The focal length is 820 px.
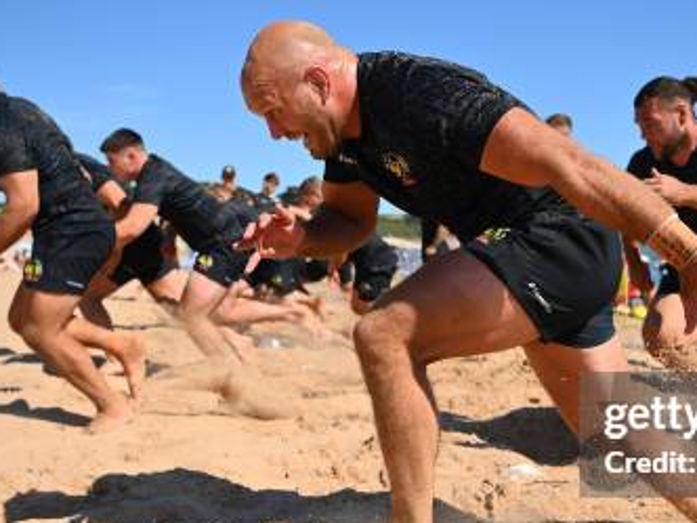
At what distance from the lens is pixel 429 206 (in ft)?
8.68

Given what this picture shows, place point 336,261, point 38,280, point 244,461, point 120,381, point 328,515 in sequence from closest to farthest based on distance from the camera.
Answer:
point 328,515 < point 244,461 < point 38,280 < point 120,381 < point 336,261

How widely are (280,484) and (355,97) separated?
1928mm

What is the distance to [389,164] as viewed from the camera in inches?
101

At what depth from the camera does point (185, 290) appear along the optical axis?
6.58 metres

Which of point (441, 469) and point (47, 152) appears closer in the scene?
point (441, 469)

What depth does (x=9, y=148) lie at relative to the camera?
4.90 metres

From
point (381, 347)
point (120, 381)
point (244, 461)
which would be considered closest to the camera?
point (381, 347)

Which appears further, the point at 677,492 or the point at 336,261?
the point at 336,261

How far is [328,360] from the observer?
7.37m

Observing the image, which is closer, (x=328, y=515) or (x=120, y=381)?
(x=328, y=515)

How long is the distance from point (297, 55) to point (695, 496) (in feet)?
6.25

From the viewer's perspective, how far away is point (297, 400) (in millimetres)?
5201

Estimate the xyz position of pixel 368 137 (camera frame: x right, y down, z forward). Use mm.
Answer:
(66, -383, 2584)

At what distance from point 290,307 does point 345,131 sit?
5.89 metres

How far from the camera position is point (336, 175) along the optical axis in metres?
3.05

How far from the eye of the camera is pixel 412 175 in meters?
2.51

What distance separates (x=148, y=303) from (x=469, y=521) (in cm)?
1259

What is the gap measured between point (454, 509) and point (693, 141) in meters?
2.27

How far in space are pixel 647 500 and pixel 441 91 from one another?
6.23 feet

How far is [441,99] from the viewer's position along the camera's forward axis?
2.29m

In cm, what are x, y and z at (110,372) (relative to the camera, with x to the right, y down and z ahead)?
(-193, 92, 704)

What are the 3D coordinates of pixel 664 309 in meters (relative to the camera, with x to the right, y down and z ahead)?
(1.62, 0.24, 4.04)
